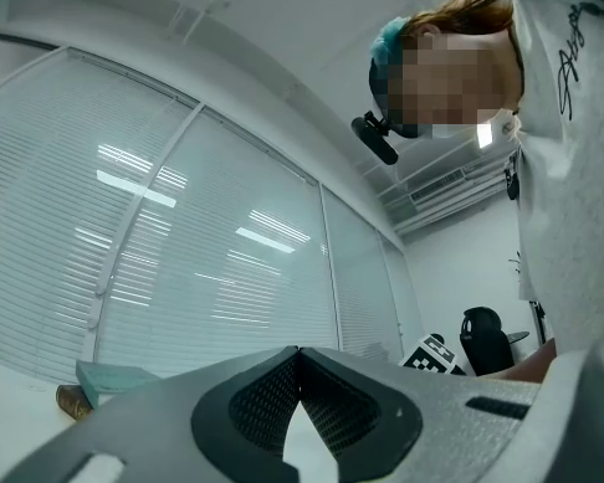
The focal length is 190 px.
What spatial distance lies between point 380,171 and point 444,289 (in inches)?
85.32

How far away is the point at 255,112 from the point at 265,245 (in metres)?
1.242

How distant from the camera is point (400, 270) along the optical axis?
2587 millimetres

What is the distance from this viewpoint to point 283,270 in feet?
3.122

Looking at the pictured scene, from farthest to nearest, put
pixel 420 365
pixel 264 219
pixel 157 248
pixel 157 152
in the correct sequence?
1. pixel 264 219
2. pixel 157 152
3. pixel 157 248
4. pixel 420 365

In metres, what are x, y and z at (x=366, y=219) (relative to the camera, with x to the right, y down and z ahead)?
(0.786, -0.281, 2.220)

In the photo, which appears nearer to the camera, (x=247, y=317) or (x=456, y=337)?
(x=247, y=317)

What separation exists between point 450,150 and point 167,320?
3405mm

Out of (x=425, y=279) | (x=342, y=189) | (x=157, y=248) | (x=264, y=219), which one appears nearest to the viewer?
(x=157, y=248)

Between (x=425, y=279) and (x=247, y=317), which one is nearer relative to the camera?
(x=247, y=317)

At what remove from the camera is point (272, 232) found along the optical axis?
1.006 metres

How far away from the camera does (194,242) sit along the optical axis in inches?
26.41

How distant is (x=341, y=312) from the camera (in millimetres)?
1122

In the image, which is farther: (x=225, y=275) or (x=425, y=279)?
(x=425, y=279)

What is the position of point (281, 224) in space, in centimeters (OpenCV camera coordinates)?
(-12.0, -10.3, 108.5)

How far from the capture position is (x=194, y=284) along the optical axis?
60.7 cm

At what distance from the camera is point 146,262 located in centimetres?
51.2

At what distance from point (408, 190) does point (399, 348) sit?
2713 millimetres

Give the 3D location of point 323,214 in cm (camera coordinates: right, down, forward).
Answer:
(17.5, -22.2, 148.7)

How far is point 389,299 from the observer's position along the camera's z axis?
5.939 feet

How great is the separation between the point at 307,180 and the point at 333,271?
807 millimetres

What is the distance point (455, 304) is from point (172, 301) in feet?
11.038

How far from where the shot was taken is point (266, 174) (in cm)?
118.5
